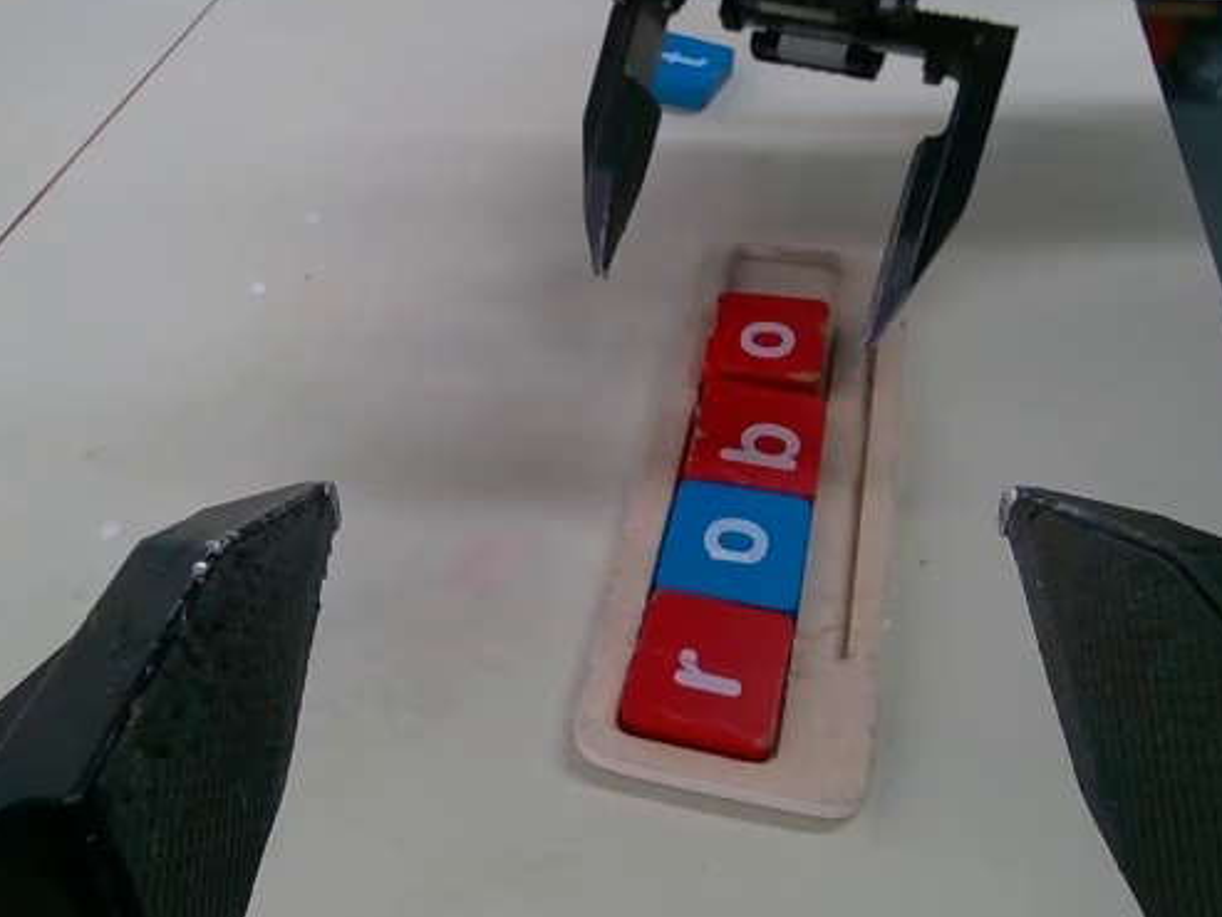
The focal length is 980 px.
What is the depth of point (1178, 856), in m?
0.073
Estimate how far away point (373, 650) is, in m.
0.209
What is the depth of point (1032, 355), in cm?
26.1
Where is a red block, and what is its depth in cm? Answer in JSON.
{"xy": [707, 677], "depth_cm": 19.7}
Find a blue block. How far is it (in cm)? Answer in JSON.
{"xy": [734, 546], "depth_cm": 21.7}
